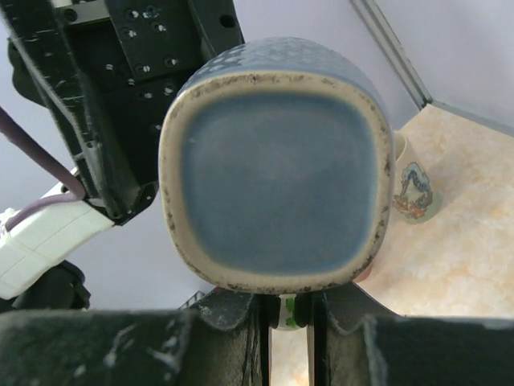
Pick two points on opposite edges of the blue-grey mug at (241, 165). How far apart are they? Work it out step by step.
Actual size ≈ 5.3 cm
Endpoints: (159, 165), (393, 165)
Size in pixels = 393 - 159 = 234 px
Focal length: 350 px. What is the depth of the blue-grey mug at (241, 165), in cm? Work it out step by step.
Distance = focal length × actual size / size in pixels = 350 × 5.3 / 234 = 7.9 cm
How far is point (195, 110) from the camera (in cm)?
7.5
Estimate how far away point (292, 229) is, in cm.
8.3
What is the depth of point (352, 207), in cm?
8.3
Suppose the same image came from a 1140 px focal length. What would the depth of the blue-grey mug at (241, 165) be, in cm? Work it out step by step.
Distance = focal length × actual size / size in pixels = 1140 × 5.3 / 234 = 25.8 cm
